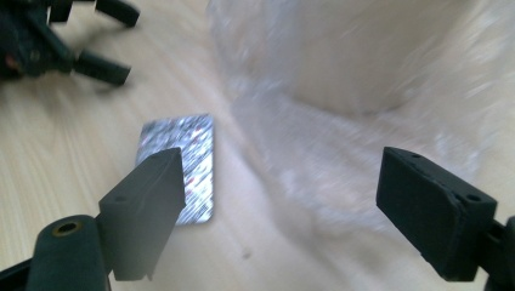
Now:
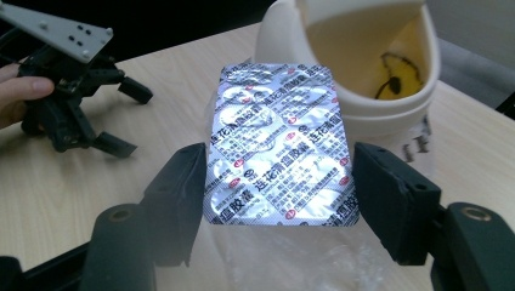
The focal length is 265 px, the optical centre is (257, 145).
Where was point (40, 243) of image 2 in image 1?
[35, 189]
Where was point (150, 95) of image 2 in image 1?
[135, 13]
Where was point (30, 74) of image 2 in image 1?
out of view
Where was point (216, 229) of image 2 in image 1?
[246, 147]
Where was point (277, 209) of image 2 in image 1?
moved
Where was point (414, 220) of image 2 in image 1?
on the gripper
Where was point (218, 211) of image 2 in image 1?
moved
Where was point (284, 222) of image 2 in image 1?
moved
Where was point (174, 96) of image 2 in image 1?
[167, 13]
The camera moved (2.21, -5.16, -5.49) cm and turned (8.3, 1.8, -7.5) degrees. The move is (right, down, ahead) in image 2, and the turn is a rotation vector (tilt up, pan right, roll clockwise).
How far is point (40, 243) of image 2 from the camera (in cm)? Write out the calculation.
Match in image 1: (35, 189)
Lens distortion: small
With the camera's turn undone = (35, 189) rotated by (-8.3, -1.8, 7.5) degrees = (7, 199)
Parallax in y = 199 - 243 = -44 px
Pixels from centre = 199 - 145 = 54 px
Depth = (focal length × move down - pixels from centre × move ahead) / parallax = (265 × (-5.16) - 54 × (-5.49)) / (-44) = (-1367.4 - (-296.46)) / (-44) = -1070.94 / (-44) = 24.3 cm
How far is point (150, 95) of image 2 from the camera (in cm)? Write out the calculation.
Match in image 1: (135, 13)
Lens distortion: small
With the camera's turn undone = (135, 13) rotated by (-8.3, -1.8, 7.5) degrees = (148, 42)
Parallax in y = 42 - 95 = -53 px
Pixels from centre = 42 - 145 = -103 px
Depth = (focal length × move down - pixels from centre × move ahead) / parallax = (265 × (-5.16) - (-103) × (-5.49)) / (-53) = (-1367.4 - 565.47) / (-53) = -1932.87 / (-53) = 36.5 cm
